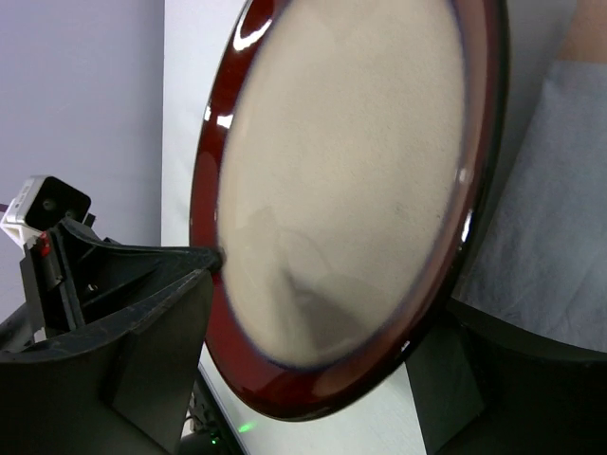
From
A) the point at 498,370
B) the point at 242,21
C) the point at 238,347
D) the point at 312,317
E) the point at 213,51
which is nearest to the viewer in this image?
the point at 498,370

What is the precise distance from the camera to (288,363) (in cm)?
14.7

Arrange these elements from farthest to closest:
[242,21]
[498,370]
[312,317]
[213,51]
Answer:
[213,51], [242,21], [312,317], [498,370]

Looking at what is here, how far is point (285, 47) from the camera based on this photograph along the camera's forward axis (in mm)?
190

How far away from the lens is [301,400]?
121mm

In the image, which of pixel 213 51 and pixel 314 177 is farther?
pixel 213 51

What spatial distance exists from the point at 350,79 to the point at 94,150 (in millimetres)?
425

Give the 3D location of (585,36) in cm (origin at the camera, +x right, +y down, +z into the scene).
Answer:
(8.2, -5.4, 10.6)

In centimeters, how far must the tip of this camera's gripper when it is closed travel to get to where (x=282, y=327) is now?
2.5

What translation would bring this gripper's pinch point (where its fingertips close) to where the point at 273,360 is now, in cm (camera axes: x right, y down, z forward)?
(-1.1, 3.5, 0.7)

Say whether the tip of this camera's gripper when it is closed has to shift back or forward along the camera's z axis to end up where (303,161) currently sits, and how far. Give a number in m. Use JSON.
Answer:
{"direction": "forward", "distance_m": 0.020}

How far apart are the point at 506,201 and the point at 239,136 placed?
15.0 centimetres

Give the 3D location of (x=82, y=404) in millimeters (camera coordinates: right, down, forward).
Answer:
(-38, 31, 64)

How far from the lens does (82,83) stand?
0.430 metres

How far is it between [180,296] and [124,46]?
1.425ft

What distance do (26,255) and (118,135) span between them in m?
0.281

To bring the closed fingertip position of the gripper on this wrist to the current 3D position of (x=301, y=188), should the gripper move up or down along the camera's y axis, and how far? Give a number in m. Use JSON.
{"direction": "up", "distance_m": 0.038}

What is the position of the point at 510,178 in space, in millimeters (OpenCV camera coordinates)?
(73, -16, 128)

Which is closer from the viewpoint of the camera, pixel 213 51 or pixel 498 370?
pixel 498 370

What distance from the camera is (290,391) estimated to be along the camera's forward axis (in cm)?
13.2

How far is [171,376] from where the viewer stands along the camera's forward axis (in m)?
0.105

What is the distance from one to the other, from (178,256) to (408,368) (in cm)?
14.5

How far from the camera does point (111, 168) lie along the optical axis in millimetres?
486

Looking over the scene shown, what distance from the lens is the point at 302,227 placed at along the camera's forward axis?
0.535 ft

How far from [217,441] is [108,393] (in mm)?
351

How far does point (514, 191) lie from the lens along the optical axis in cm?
12.7

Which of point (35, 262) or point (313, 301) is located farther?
point (35, 262)
